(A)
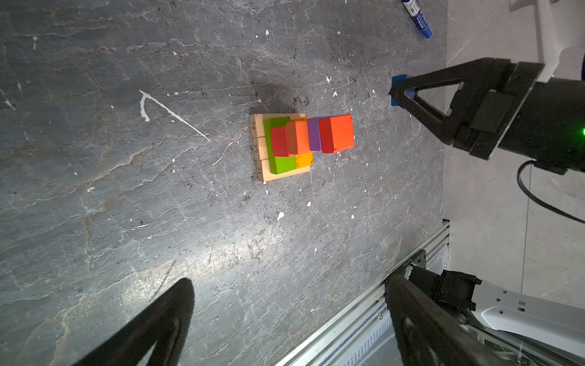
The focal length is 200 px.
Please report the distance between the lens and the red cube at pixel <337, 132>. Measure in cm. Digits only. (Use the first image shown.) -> 18.3
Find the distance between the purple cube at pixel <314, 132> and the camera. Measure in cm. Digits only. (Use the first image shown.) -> 19.3
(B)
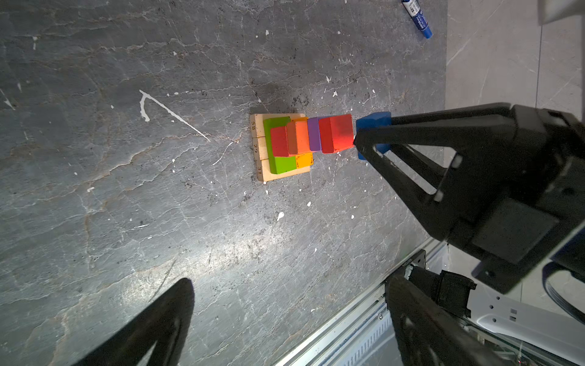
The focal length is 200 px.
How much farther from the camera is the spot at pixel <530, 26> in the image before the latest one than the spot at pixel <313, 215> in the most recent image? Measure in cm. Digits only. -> 19.6
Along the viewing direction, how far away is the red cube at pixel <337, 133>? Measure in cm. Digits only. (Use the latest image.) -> 18.2
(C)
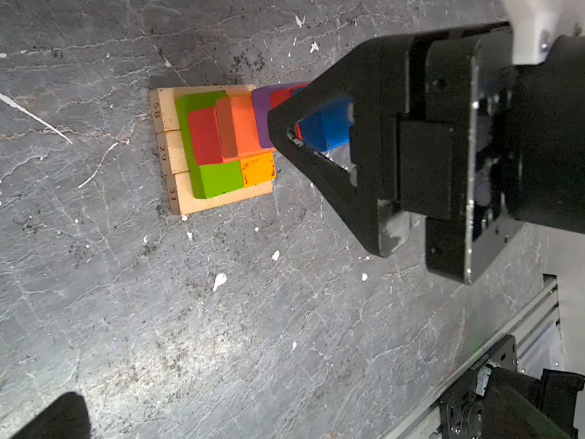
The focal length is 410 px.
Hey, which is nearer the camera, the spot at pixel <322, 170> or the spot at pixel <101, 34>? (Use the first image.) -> spot at pixel <101, 34>
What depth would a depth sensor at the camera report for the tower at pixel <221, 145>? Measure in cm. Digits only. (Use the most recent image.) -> 21.9
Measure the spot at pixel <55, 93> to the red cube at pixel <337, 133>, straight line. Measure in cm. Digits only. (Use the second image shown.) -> 21.9
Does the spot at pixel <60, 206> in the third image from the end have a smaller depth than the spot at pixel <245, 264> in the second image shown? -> yes
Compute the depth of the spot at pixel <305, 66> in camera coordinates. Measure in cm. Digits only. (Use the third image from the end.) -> 28.9
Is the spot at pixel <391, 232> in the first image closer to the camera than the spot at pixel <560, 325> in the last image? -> yes
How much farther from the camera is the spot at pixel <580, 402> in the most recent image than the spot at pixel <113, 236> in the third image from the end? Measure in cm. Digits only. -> 26.8
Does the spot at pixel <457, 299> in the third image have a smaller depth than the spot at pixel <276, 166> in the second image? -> no
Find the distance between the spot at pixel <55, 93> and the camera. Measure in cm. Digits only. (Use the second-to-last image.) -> 15.1
